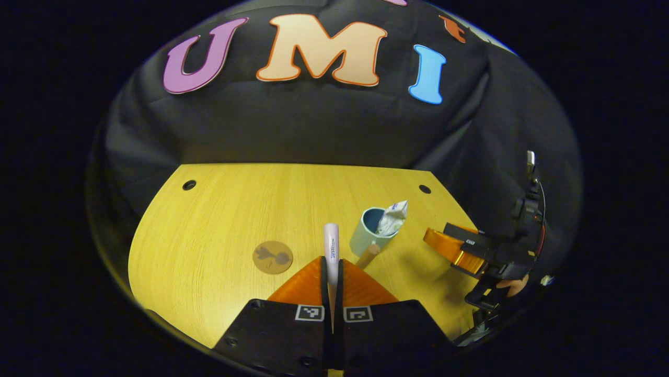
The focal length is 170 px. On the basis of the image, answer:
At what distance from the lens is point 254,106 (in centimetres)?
37.9

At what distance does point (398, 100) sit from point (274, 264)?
0.621 meters

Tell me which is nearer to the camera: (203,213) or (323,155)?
(203,213)

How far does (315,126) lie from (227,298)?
1.777 ft

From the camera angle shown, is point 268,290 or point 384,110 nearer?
point 268,290

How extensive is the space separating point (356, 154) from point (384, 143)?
0.377 feet

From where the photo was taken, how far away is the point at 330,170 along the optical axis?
1.778ft

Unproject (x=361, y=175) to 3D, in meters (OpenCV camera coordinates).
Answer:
(0.092, -0.062, 0.547)

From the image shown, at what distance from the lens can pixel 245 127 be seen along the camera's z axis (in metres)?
0.422

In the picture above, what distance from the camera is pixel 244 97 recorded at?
34.8cm

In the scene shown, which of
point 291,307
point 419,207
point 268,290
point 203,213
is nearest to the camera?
point 291,307

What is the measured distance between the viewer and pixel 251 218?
1.118 feet

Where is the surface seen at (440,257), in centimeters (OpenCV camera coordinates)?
(26.1, 18.3, 32.2)

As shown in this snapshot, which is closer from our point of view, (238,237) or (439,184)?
(238,237)

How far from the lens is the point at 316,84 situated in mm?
375

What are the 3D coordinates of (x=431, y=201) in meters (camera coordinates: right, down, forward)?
(0.323, 0.039, 0.489)

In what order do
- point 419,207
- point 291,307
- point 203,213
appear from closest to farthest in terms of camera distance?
point 291,307
point 203,213
point 419,207

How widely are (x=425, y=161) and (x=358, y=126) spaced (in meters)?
0.366

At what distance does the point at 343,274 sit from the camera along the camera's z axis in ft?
0.379

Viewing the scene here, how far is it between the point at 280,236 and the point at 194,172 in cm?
42.9

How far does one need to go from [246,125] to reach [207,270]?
44.7cm

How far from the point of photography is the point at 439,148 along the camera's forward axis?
1.991ft

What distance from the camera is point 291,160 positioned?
555 mm
